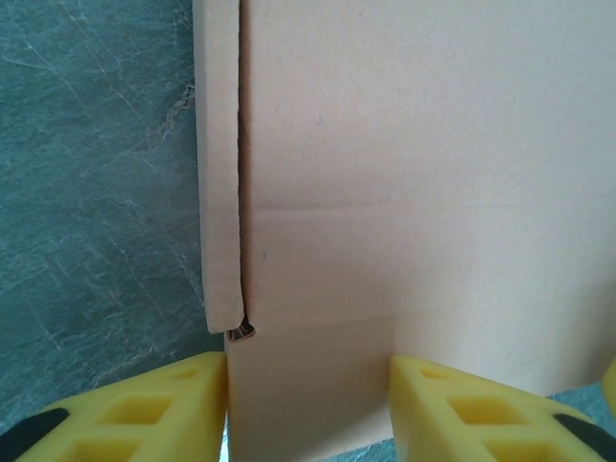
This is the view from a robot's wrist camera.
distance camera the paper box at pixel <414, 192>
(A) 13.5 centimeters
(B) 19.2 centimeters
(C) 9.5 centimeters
C
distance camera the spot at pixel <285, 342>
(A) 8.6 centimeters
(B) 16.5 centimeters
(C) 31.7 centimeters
A
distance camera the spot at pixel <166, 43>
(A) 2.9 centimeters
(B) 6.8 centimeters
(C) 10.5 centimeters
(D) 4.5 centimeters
C
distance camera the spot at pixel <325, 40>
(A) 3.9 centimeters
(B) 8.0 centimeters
B
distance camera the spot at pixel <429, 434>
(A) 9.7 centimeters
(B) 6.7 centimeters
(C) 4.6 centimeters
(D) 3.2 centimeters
B
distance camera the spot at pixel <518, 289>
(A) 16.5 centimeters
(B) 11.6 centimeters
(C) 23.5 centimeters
B
